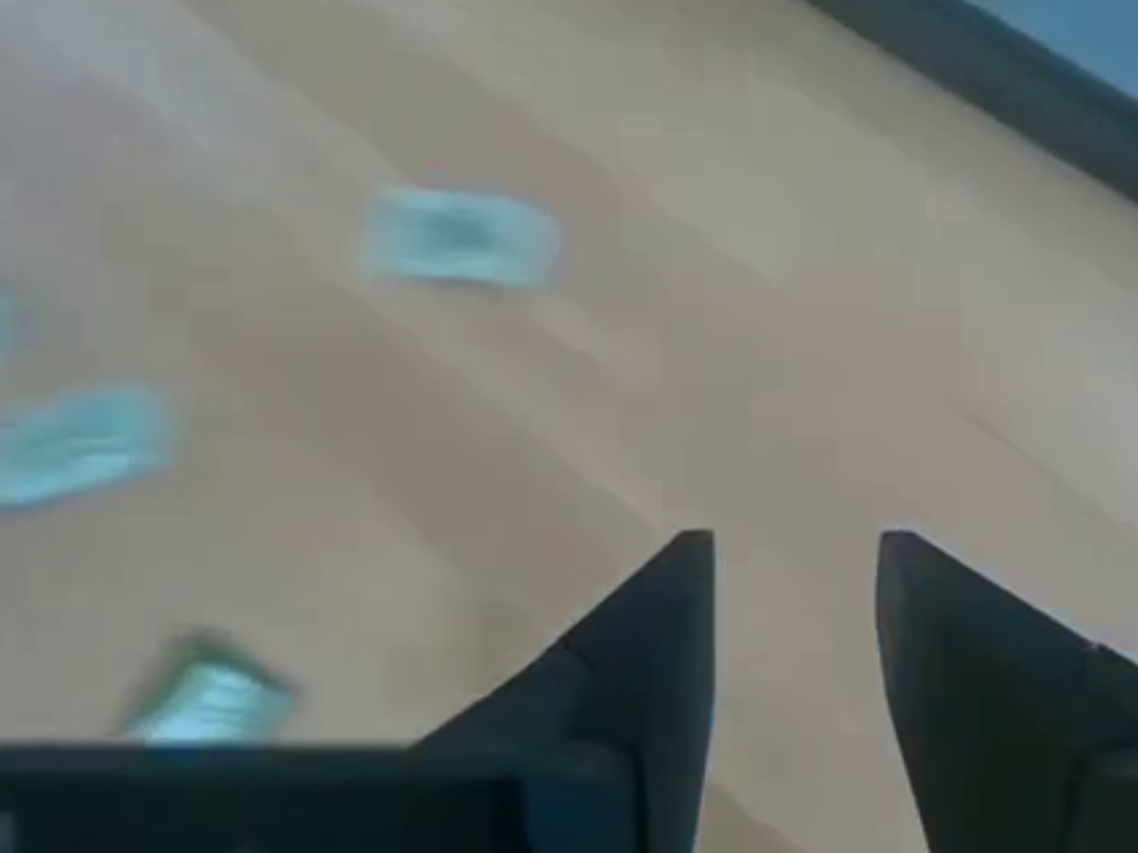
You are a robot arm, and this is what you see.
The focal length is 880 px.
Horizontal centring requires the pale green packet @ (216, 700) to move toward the right.
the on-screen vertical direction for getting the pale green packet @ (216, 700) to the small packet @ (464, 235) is up
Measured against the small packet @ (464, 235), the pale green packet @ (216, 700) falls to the left in the image.
